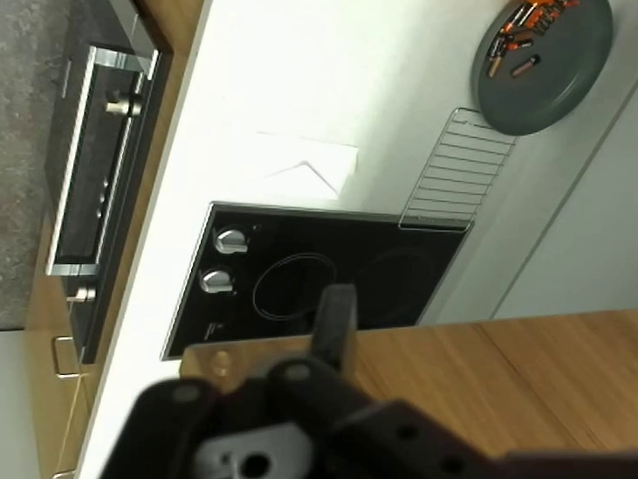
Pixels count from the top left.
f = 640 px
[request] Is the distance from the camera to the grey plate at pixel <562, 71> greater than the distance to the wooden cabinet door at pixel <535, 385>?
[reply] Yes.
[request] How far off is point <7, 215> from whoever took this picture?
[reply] About 183.2 cm.
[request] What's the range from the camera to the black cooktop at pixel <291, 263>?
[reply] About 102.4 cm.
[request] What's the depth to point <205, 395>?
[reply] About 11.1 cm.
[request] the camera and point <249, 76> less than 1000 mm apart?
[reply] Yes.
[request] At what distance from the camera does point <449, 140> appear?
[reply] About 99.1 cm.
